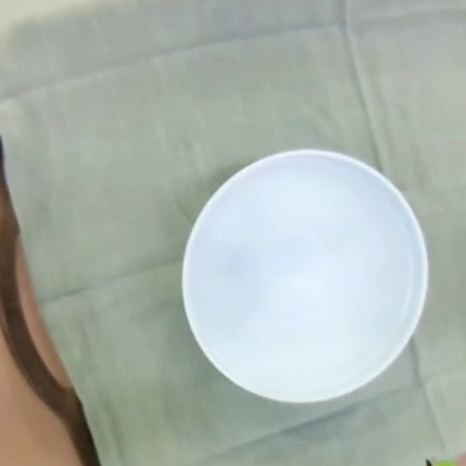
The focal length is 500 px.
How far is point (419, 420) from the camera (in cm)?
31.0
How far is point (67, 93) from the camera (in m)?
0.22
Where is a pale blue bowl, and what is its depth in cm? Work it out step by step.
Pixel: (303, 276)
Endpoints: (304, 149), (304, 402)
Apparent size = 402 − 149 = 253 px
Physical size ≈ 12.8 cm
Depth = focal length × physical size / apparent size = 500 × 12.8 / 253 = 25.3 cm
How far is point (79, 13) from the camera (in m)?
0.21
